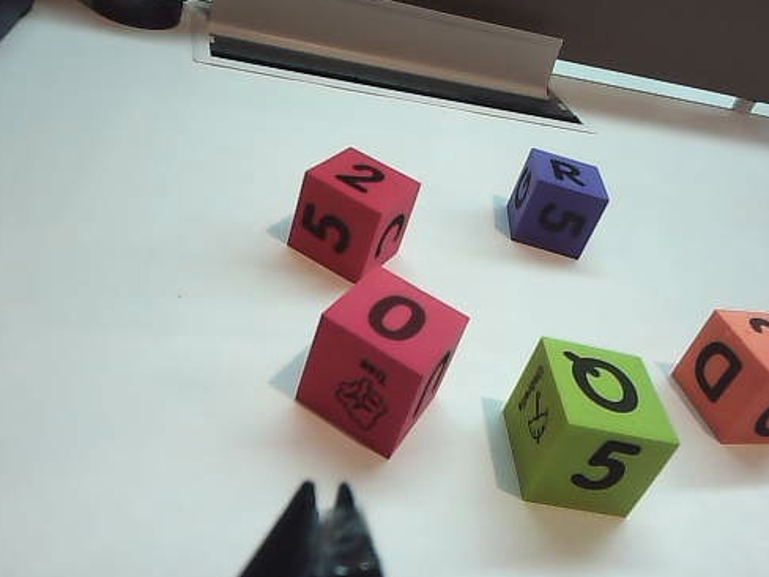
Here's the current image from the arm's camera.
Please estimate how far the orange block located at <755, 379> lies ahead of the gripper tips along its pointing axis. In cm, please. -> 21.7
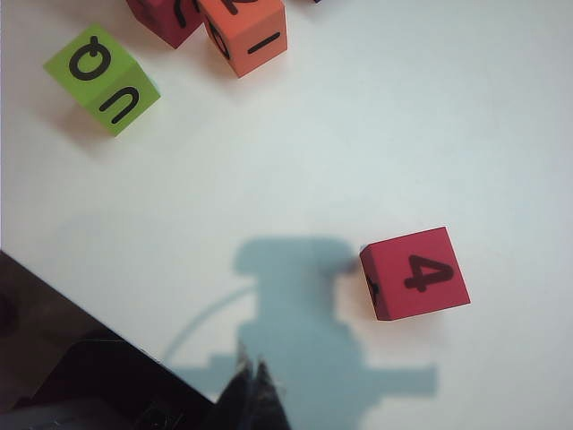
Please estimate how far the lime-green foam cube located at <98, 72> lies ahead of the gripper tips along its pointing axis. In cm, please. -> 24.2
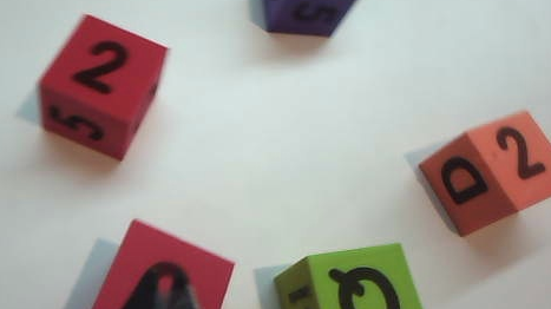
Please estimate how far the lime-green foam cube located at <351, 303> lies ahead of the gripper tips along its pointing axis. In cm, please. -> 9.8
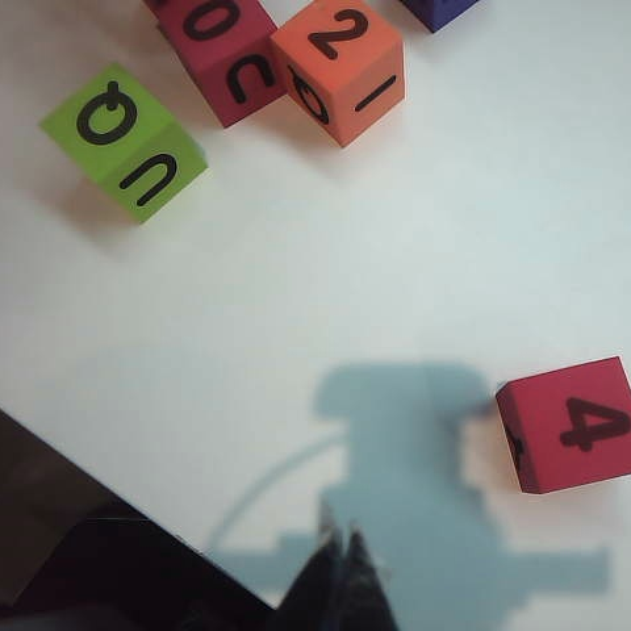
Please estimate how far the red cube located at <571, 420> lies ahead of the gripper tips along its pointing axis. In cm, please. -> 13.7
